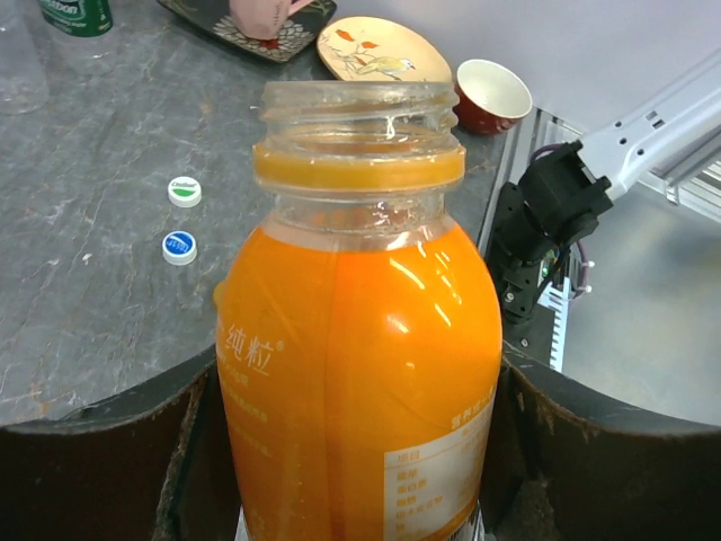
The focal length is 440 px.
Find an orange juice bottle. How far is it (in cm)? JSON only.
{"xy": [358, 316], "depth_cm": 7.1}
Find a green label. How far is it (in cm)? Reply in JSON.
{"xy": [79, 17], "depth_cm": 43.4}
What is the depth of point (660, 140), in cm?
38.6
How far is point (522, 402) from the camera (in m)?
0.088
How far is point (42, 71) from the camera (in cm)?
45.0
